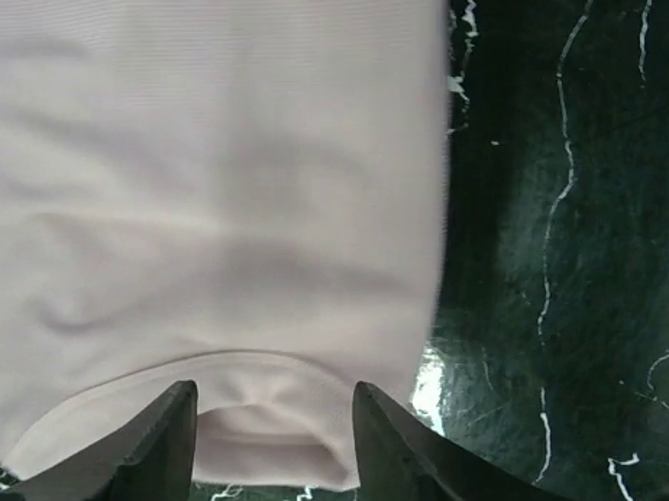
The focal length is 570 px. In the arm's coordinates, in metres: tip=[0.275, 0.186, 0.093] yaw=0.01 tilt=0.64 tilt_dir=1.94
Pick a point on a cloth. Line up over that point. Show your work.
Cloth: at (102, 186)
Going straight down, the gripper lands at: (328, 316)
Offset right in the image: about -0.093 m
Offset up in the image: about 0.051 m
Image right, in the arm's axes = (cos(yaw), sin(yaw)) = (cos(0.01), sin(0.01)) = (1.000, 0.010)
Image up, in the arm's axes = (-sin(yaw), cos(yaw)) = (-0.010, 1.000)
Move = offset right * image right + offset up * image up = -0.093 * (1.000, 0.010) + 0.051 * (-0.010, 1.000) = (-0.094, 0.050) m
New position = tip + move = (0.275, 0.186) + (-0.094, 0.050) = (0.181, 0.236) m
Distance to move = sqrt((-0.094)^2 + 0.050^2) = 0.106 m
Already lined up (within 0.02 m)? 0.106 >= 0.02, so no
